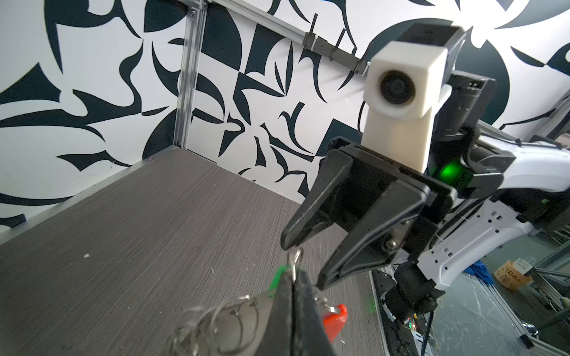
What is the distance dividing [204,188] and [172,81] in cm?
32.1

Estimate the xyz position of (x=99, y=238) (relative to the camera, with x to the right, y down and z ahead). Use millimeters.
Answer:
(-366, 122, 376)

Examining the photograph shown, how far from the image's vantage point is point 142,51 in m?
0.470

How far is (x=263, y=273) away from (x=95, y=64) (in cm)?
52.7

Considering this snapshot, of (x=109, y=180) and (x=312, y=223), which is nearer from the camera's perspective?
(x=312, y=223)

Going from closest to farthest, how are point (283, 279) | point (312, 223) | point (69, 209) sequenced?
point (283, 279) < point (312, 223) < point (69, 209)

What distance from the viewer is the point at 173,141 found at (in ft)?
2.371

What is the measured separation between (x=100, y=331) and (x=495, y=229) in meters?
0.651

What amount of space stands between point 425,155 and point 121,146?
659 millimetres

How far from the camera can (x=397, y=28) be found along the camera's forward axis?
0.521 m

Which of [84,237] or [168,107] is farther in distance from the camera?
[168,107]

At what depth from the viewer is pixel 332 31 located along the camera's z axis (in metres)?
0.545

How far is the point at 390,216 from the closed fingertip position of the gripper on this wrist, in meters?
0.068

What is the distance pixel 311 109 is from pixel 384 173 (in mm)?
533

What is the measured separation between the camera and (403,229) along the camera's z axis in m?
0.137

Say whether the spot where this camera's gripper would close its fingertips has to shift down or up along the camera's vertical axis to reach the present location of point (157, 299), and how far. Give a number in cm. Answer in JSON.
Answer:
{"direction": "down", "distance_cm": 15.5}

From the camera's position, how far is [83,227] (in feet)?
1.247

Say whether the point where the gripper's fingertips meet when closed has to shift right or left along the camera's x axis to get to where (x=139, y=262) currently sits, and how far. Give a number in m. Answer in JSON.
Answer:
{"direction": "left", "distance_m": 0.285}

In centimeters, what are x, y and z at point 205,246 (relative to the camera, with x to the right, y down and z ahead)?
(-19.6, 16.0, 44.7)

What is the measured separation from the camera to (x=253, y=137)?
0.709 meters

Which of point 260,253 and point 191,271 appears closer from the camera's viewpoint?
point 191,271

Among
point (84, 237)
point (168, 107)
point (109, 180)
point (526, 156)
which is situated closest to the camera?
point (526, 156)

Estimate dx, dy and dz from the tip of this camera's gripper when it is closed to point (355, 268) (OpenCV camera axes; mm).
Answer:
(42, 9, 35)

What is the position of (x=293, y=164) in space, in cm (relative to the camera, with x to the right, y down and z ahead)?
(0.5, -1.9, 73.0)

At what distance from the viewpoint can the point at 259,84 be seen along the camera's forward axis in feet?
2.072

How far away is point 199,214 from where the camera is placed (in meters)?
0.509

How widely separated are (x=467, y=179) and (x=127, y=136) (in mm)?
698
